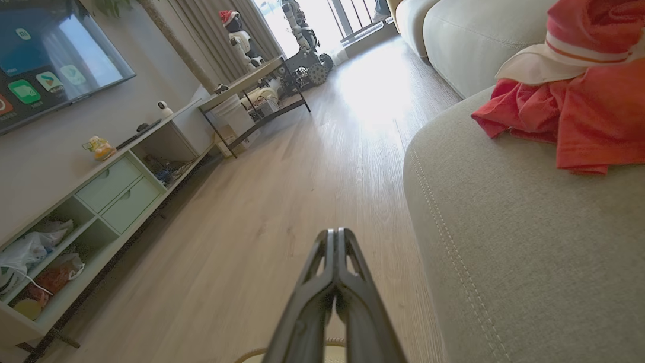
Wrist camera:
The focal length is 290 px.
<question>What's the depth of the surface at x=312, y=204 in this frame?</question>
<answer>1.17 m</answer>
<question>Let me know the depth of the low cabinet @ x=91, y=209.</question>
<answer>1.45 m</answer>
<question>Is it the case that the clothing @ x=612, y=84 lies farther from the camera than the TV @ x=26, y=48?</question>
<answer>No</answer>
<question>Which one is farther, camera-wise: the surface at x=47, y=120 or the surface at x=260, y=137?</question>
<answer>The surface at x=260, y=137</answer>
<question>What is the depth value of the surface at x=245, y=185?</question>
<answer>1.73 m</answer>
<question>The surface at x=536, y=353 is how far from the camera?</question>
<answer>0.17 m</answer>
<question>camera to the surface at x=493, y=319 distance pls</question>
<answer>0.20 m</answer>
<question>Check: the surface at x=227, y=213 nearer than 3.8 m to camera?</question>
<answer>Yes</answer>
